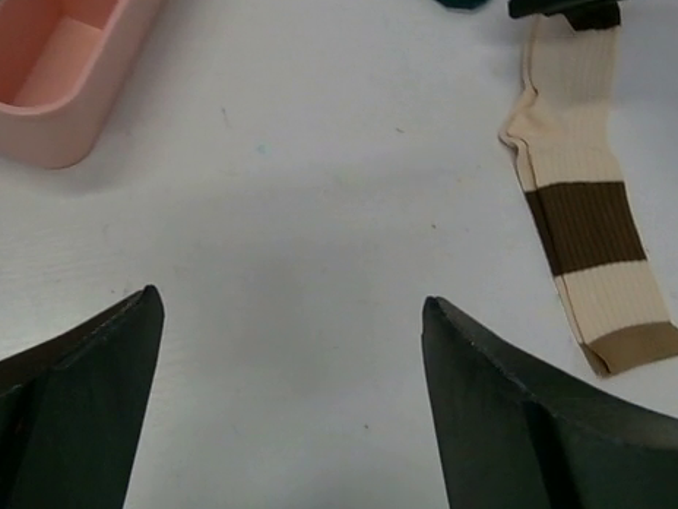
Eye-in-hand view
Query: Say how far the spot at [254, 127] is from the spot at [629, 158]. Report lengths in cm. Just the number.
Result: 30.4
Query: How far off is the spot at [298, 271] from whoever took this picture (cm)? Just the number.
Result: 36.4
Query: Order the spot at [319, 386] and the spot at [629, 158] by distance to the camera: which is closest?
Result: spot at [319, 386]
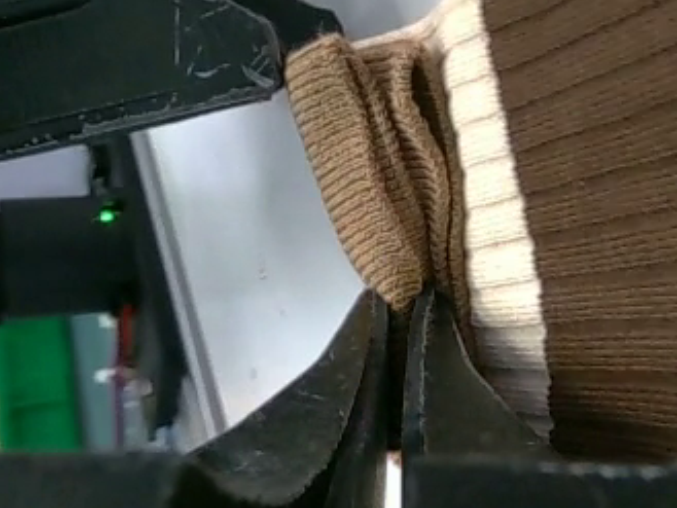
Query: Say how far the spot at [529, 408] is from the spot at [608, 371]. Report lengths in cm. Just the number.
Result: 1.9
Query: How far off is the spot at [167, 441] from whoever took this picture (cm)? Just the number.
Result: 42.5
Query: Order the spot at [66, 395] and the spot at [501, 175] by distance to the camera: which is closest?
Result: spot at [501, 175]
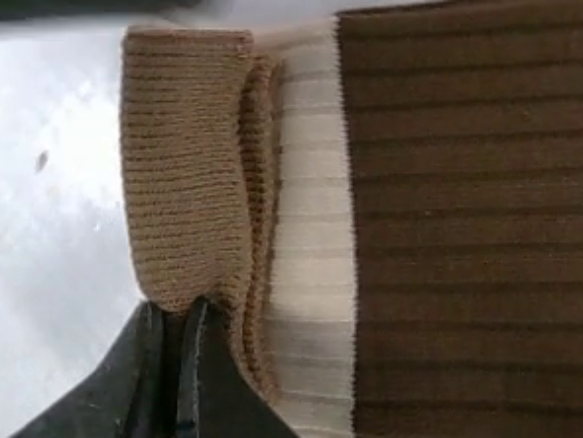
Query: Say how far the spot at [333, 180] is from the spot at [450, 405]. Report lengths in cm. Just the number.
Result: 4.4
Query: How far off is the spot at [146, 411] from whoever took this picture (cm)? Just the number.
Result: 9.4
